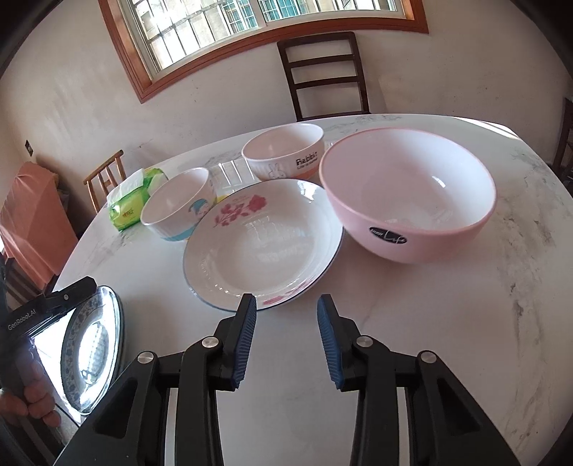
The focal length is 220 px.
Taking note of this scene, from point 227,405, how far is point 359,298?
0.14m

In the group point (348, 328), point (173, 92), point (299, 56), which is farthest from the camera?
point (173, 92)

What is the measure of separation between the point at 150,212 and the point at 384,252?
302 mm

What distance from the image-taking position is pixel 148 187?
13.74 inches

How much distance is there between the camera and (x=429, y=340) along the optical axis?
0.440ft

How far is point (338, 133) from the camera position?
38.7 centimetres

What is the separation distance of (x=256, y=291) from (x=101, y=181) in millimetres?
1550

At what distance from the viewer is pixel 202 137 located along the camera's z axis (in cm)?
107.3

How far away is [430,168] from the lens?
178 mm

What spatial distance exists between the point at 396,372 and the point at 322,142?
0.853ft

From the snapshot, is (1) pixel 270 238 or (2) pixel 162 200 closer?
(1) pixel 270 238

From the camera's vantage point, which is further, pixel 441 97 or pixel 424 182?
pixel 441 97

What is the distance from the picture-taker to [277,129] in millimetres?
313

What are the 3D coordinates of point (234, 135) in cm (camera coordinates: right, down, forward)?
(-27.2, -58.0, 106.0)

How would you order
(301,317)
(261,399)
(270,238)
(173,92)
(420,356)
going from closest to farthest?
(420,356) < (261,399) < (301,317) < (270,238) < (173,92)

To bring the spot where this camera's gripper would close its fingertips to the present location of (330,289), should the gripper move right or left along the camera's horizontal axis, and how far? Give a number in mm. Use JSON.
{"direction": "right", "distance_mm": 38}

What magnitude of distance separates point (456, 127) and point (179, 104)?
122.6 cm

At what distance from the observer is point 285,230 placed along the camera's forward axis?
0.25 meters

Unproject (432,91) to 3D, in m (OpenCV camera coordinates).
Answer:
(0.731, -0.754, 0.716)

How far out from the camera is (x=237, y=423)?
130 millimetres

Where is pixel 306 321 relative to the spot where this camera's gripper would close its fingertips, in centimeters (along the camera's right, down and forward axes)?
(1.6, 2.9, 4.8)

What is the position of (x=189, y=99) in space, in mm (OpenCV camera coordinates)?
(-507, -757, 900)

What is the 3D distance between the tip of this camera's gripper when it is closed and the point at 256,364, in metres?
0.08

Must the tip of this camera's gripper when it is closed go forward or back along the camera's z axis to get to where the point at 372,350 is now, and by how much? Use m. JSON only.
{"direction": "back", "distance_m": 0.060}

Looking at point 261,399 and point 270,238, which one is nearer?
point 261,399

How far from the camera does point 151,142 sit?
1097mm
